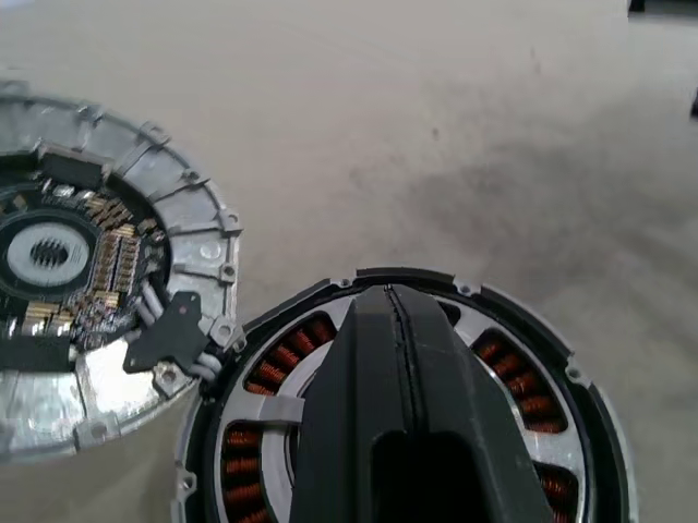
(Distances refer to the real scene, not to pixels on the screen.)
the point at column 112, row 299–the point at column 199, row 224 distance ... 2.8 centimetres
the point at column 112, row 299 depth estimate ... 10.4 centimetres
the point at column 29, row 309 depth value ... 9.9 centimetres
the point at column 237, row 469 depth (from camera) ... 9.7 centimetres
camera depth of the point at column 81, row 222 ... 10.8 centimetres
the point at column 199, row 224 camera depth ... 11.6 centimetres
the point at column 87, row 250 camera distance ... 10.6 centimetres
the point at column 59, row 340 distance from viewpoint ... 9.7 centimetres
